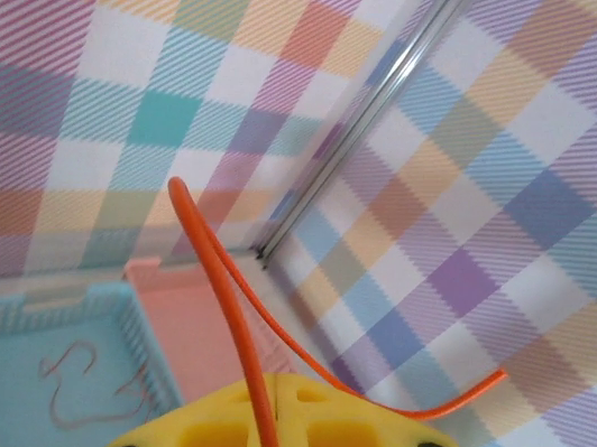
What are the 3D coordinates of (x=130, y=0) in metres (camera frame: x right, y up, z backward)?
(-0.177, 0.236, -0.455)

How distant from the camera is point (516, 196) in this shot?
2.250ft

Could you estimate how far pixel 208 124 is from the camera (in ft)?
2.142

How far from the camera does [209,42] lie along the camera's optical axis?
54.7 centimetres

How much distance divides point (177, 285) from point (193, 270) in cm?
4.2

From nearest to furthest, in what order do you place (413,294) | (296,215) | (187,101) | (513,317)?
(187,101) < (513,317) < (413,294) < (296,215)

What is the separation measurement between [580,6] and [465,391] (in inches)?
23.73

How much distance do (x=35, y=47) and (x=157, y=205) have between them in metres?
0.329

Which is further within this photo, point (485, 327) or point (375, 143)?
point (375, 143)

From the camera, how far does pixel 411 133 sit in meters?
0.797

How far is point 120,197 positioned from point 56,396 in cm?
29.1

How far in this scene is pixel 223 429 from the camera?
0.227ft

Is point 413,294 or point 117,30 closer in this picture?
point 117,30

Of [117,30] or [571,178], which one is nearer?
[117,30]

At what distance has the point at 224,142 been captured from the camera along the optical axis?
2.304ft

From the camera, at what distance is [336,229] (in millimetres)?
921

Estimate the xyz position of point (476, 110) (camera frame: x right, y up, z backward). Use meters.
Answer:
(0.283, 0.181, -0.720)

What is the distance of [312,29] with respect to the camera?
0.630 metres

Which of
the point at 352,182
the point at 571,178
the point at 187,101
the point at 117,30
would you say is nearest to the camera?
the point at 117,30

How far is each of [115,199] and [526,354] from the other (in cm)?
67.2

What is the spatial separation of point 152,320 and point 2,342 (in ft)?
0.708

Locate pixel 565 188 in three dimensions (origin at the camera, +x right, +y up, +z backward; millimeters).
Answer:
(377, 49, -643)

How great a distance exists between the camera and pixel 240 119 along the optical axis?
2.238 ft
